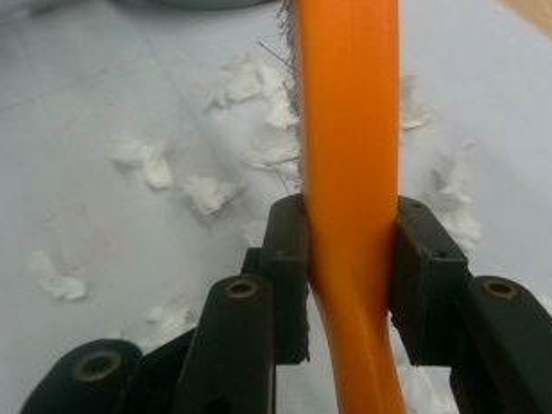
Question: Need to know how much deeper the spot at 81,38 is than the spot at 61,178. Reply in plain English.
Answer: With the spot at 61,178 set to zero depth, the spot at 81,38 sits at 0.073 meters.

Question: How far would I have to move to get from the spot at 391,361 to the handle seen at 350,171 in a straight line? Reply in plain English.
Answer: In the real scene, the spot at 391,361 and the handle seen at 350,171 are separated by 0.048 meters, point to point.

Question: For this image, determine the depth of the handle seen at 350,171. Reply in plain English.
Answer: Judging by eye, the handle seen at 350,171 is 0.085 meters from the camera.

Question: How far does the camera sit from the spot at 391,361? Reply in plain English.
Answer: From where the picture was taken, the spot at 391,361 is about 0.093 meters away.

Question: From the camera, how far is the spot at 486,323? Reply in plain English.
Answer: In this image, the depth of the spot at 486,323 is roughly 0.060 meters.

Question: depth check: the spot at 547,83 beyond the spot at 511,244?
Answer: Yes

